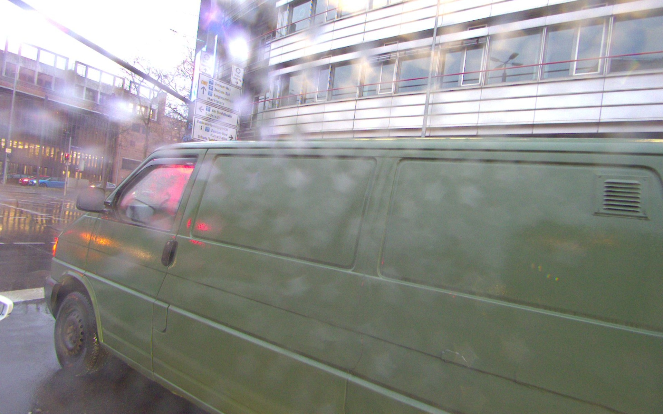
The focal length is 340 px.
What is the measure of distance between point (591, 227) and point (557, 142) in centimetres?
39

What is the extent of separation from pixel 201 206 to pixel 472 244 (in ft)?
5.12

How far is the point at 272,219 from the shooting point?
1625 mm

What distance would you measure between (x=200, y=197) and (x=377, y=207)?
121cm

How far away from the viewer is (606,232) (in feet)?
3.39

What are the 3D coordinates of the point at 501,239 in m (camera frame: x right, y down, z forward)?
(0.58, 0.08, 1.17)

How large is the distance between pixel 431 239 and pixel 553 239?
1.39ft

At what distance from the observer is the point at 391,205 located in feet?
4.61

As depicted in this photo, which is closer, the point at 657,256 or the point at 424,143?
the point at 657,256

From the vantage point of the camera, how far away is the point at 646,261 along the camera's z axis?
1.01 meters

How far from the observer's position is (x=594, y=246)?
1.17m

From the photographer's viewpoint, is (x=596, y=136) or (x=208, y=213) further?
(x=208, y=213)

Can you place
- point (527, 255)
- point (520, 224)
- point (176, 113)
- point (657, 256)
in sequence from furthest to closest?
point (176, 113) > point (520, 224) > point (527, 255) > point (657, 256)

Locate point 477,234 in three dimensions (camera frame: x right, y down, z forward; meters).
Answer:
(0.50, 0.06, 1.19)

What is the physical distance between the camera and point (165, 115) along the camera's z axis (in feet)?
48.6

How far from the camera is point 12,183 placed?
3245cm

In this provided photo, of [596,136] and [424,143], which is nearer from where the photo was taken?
[596,136]

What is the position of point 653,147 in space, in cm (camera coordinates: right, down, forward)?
(102, -21, 109)

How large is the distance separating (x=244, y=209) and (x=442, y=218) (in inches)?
43.1

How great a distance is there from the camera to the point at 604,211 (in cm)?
118

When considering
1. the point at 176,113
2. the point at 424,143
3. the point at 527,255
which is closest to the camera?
the point at 527,255

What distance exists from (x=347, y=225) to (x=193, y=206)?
1.05 meters

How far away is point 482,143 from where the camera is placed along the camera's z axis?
4.74 ft
